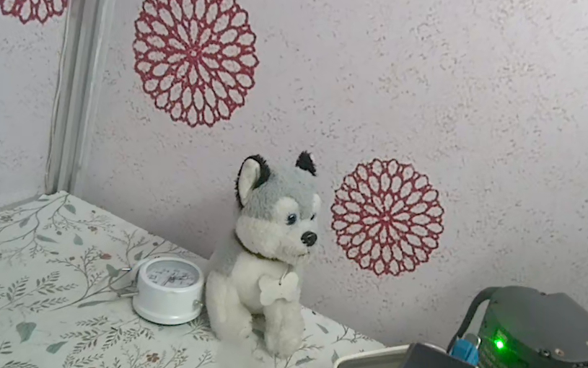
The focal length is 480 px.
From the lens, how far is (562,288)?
0.649 m

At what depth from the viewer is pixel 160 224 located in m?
0.862

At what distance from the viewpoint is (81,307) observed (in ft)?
1.985

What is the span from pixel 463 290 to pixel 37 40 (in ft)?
2.306

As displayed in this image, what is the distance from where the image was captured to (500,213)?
0.660m

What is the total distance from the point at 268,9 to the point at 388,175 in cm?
28.6

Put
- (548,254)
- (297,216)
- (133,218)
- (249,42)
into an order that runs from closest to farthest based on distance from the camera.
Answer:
(297,216) → (548,254) → (249,42) → (133,218)

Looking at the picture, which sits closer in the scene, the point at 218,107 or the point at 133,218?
the point at 218,107

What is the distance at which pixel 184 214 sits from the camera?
0.841 meters

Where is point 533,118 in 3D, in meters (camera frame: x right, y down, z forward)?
(0.321, -0.082, 0.621)

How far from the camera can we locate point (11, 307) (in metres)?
0.578

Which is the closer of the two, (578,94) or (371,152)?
(578,94)

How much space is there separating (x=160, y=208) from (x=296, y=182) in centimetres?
35.1

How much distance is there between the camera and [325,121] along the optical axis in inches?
28.51

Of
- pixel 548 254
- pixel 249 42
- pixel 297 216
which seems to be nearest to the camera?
pixel 297 216

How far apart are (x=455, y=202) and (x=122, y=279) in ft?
1.542

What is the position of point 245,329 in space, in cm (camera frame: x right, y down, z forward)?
(-5.9, 17.5, 62.5)

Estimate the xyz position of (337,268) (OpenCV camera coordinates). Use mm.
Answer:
(70, 127, 766)

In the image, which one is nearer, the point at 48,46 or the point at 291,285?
the point at 291,285

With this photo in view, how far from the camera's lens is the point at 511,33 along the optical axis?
611mm

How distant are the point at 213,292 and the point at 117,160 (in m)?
0.347

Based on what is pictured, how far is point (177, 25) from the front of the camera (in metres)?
0.775

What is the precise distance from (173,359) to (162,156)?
1.173 ft
